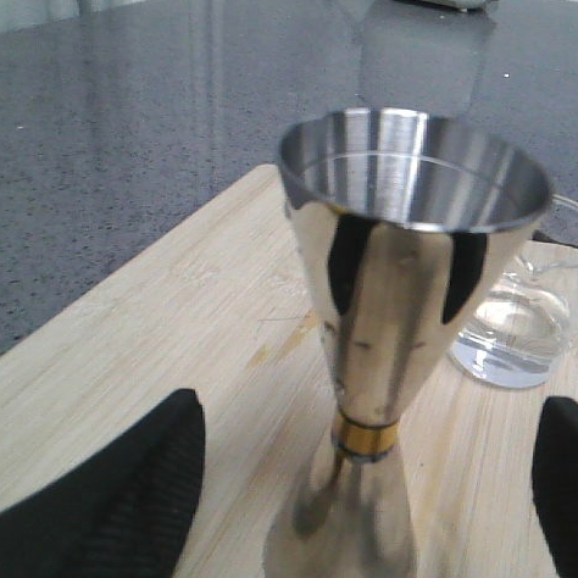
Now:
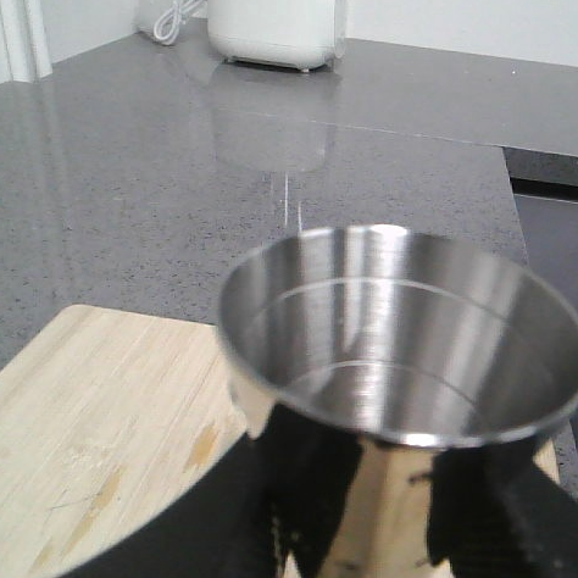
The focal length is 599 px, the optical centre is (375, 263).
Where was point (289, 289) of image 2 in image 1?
moved
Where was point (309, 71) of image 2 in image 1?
[467, 11]
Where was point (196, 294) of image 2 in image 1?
hidden
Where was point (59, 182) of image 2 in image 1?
[237, 74]
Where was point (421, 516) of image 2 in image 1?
moved
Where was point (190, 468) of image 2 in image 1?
hidden
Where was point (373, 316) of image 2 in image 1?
moved
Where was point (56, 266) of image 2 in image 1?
[241, 139]
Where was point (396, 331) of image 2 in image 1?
moved
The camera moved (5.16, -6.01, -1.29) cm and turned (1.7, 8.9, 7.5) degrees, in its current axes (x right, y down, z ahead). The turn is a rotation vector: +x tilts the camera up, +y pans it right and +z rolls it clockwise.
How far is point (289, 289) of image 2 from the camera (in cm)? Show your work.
In image 1: it moved, so can't triangulate
Depth by eye ≈ 10.6 cm
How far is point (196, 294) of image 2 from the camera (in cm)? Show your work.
In image 1: hidden, so can't triangulate
Depth by eye ≈ 40.7 cm
